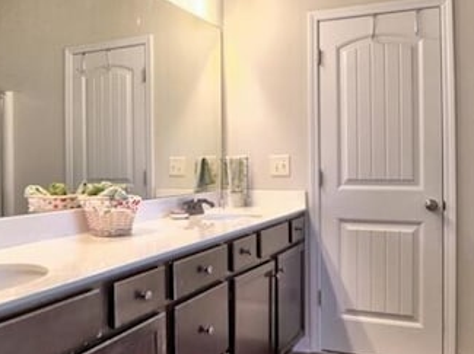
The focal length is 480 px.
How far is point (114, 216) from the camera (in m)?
1.793
